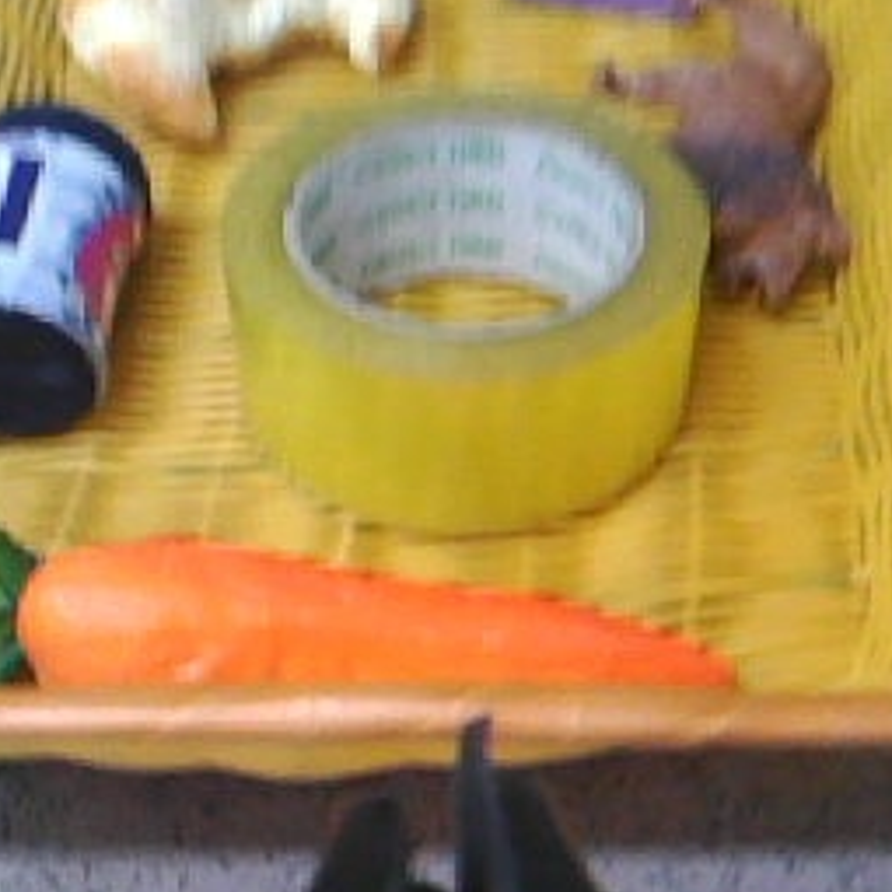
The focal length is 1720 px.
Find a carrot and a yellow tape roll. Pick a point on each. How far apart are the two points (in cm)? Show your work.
Carrot: at (166, 610), depth ≈ 32.7 cm
Yellow tape roll: at (452, 428), depth ≈ 35.9 cm
Gap across the image ≈ 6.5 cm
Depth gap = 35.9 - 32.7 = 3.2 cm
Total distance = √(gap across the image² + depth gap²) = √(6.5² + 3.2²) = 7.2 cm
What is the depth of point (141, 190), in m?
0.432
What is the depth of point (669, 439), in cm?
39.9
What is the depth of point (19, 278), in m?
0.382
